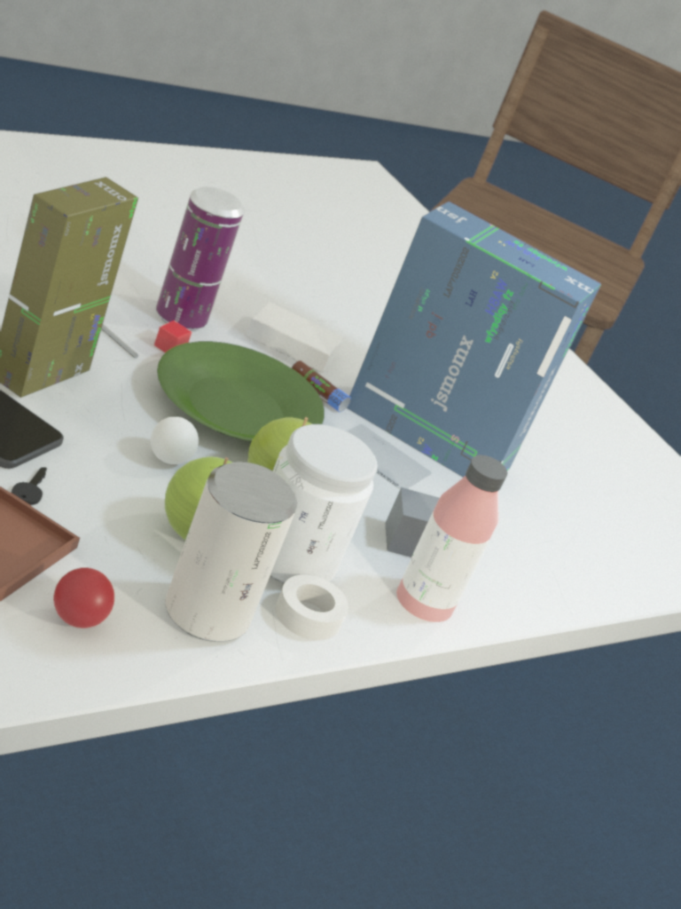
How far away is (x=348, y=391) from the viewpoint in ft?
4.65

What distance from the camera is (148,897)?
1.93 metres

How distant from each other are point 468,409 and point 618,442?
0.26 metres

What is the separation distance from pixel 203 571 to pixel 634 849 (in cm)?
151.9

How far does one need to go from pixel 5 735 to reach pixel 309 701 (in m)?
1.44

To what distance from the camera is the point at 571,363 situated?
5.377ft

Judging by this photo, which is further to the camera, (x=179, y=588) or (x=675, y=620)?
(x=675, y=620)

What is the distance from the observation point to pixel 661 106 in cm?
299.9

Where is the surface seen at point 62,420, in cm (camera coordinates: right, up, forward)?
(-23.5, 2.9, 121.9)

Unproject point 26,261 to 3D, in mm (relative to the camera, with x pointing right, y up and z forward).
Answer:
(-255, 156, 1170)

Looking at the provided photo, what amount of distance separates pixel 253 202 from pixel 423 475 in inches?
20.30

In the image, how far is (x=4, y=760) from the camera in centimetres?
203.7

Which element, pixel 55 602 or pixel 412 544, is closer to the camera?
pixel 55 602

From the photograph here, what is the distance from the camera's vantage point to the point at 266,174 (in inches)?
70.27

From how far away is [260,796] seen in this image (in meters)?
2.14

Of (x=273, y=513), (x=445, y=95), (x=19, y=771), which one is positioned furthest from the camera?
(x=445, y=95)

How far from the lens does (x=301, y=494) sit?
1091 mm
